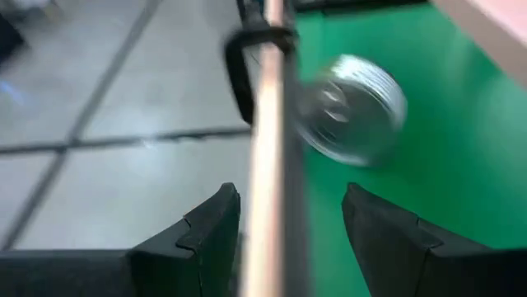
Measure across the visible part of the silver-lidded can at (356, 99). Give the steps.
Real span: about 8.4 cm
Opposite edges: (330, 157), (373, 63)
Apparent span = sqrt((373 - 330)^2 + (157 - 63)^2) = 103 px
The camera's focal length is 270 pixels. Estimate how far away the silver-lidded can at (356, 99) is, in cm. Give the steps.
Distance from the camera = focal length * real span / apparent span = 270 * 8.4 / 103 = 22.0 cm
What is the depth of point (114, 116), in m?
1.612
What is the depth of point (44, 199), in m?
1.294
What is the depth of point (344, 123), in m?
0.217
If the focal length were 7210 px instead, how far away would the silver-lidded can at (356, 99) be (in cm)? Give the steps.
Distance from the camera = focal length * real span / apparent span = 7210 * 8.4 / 103 = 588.0 cm
